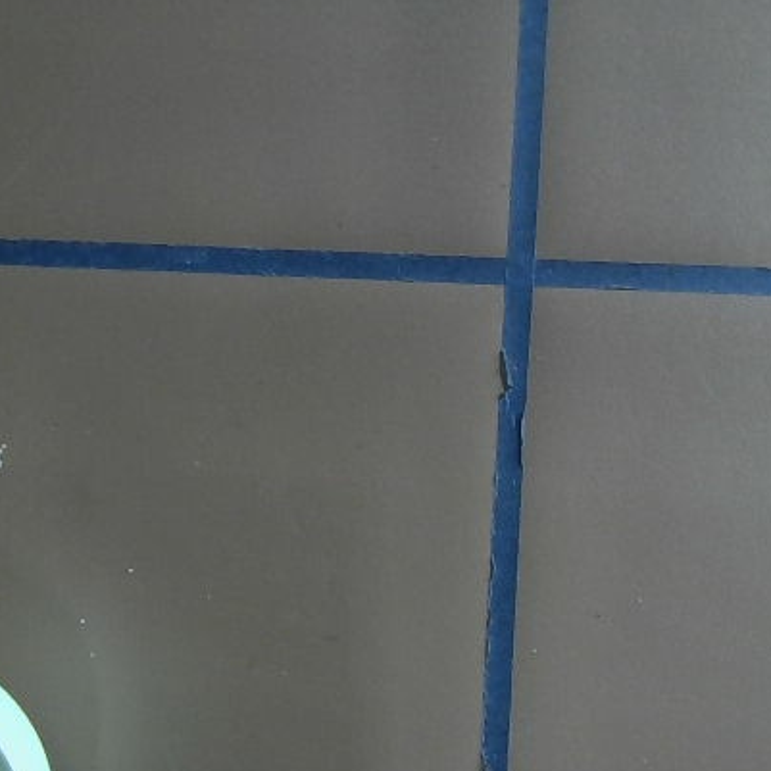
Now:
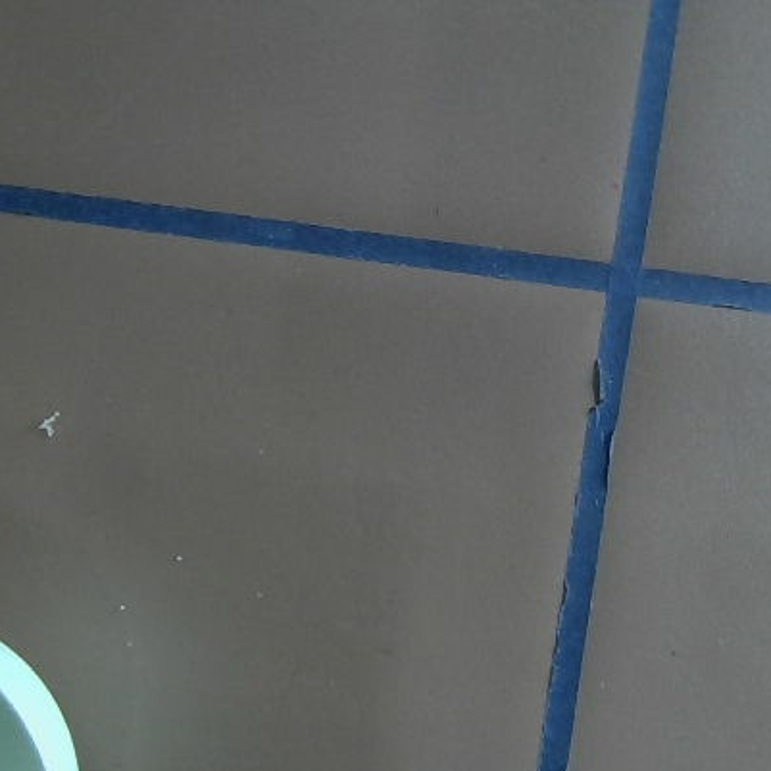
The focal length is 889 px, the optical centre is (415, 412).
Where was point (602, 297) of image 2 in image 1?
[501, 289]
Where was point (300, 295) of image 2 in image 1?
[220, 313]
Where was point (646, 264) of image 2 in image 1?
[539, 255]
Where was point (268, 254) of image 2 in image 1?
[186, 278]
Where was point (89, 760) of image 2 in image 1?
[65, 766]
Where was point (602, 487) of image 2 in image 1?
[518, 467]
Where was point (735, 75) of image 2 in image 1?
[605, 72]
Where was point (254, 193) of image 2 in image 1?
[168, 222]
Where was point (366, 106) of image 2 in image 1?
[264, 132]
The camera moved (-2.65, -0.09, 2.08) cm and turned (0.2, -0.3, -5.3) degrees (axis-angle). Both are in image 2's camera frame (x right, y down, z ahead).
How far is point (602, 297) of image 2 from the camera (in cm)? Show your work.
Same point in image 1: (501, 289)
Lens distortion: small
Without the rotation = (501, 289) rotated by (-0.2, 0.3, 5.3) degrees = (517, 301)
Disparity in x = 517 - 602 = -85 px
Pixels from centre = 517 - 415 = 102 px
Depth = (focal length * move right - pixels from centre * move ahead) / disparity = (889 * (-2.65) - 102 * 2.08) / (-85) = (-2355.85 - 212.16) / (-85) = -2568.01 / (-85) = 30.2 cm
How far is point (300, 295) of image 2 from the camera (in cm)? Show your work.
Same point in image 1: (220, 313)
Lens distortion: small
Without the rotation = (220, 313) rotated by (-0.2, 0.3, 5.3) degrees = (235, 299)
Disparity in x = 235 - 300 = -65 px
Pixels from centre = 235 - 415 = -180 px
Depth = (focal length * move right - pixels from centre * move ahead) / disparity = (889 * (-2.65) - (-180) * 2.08) / (-65) = (-2355.85 - (-374.4)) / (-65) = -1981.45 / (-65) = 30.5 cm
